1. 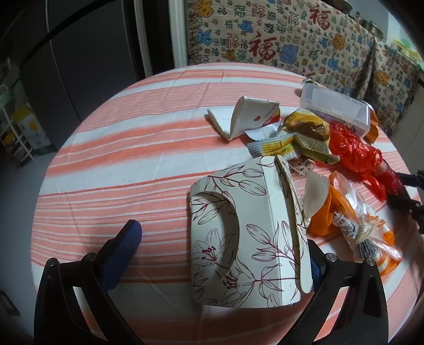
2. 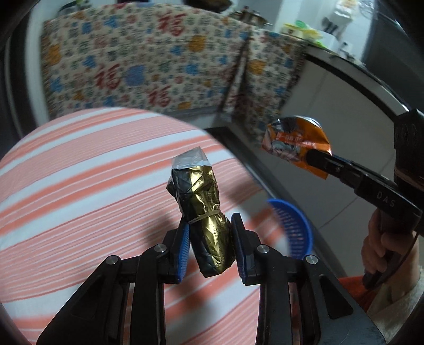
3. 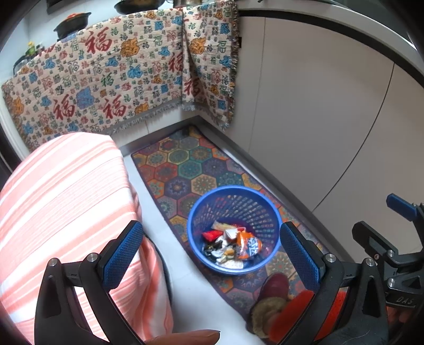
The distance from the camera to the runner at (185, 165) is ninety centimetres.
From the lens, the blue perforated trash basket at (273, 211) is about forty-four centimetres away.
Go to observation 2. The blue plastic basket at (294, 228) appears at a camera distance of fifty-six centimetres.
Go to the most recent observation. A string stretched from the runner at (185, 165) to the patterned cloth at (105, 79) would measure sixty-three centimetres.
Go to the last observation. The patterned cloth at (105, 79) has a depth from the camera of fifty-four centimetres.
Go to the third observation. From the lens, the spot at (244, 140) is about seventy-eight centimetres away.
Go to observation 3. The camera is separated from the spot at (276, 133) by fifty-eight centimetres.
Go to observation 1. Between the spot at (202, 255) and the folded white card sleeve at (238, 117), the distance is eleven centimetres.
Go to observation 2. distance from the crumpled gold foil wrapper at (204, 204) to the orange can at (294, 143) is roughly fourteen centimetres
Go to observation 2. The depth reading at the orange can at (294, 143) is eighteen centimetres.
